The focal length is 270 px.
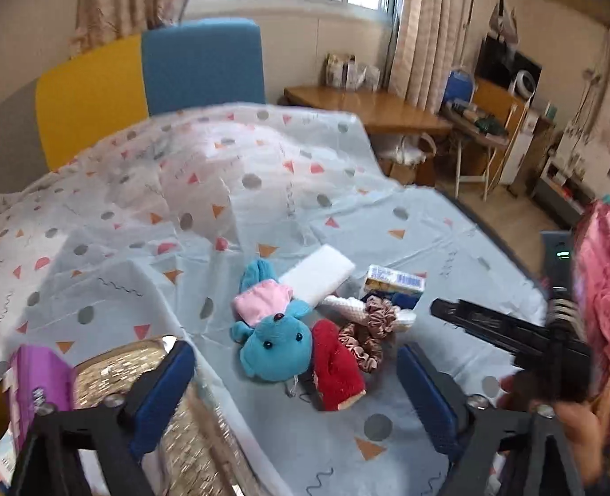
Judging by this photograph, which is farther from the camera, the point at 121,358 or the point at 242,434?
the point at 242,434

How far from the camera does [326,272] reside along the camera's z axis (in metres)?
0.360

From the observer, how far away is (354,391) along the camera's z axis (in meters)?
0.234

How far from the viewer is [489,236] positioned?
48.4cm

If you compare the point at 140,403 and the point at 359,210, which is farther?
the point at 359,210

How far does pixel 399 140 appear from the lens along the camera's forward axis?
2.994 feet

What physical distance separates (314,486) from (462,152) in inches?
81.97

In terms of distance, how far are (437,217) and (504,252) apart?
0.557ft

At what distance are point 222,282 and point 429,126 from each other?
0.929 metres

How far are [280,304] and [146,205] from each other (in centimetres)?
38.2

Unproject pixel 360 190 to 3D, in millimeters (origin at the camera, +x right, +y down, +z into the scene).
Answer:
(115, -120, 550)

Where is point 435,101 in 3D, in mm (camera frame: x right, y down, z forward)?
(710, -803, 1204)

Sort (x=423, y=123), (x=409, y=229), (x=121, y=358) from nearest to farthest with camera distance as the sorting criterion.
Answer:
(x=121, y=358), (x=409, y=229), (x=423, y=123)

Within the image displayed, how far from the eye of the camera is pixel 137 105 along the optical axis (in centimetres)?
62.8

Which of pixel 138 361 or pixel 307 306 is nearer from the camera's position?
pixel 138 361

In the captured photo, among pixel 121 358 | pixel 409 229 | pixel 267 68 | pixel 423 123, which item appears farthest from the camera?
pixel 267 68

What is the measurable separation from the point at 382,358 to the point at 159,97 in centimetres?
86.5

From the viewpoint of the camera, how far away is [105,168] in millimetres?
577

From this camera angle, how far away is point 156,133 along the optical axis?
1.952 feet

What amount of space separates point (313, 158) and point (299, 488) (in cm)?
56.0

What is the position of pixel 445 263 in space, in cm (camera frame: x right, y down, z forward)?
(23.8, 2.4, 41.6)

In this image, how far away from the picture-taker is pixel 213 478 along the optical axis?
12.2 cm

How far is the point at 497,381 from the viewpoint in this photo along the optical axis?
0.885 feet
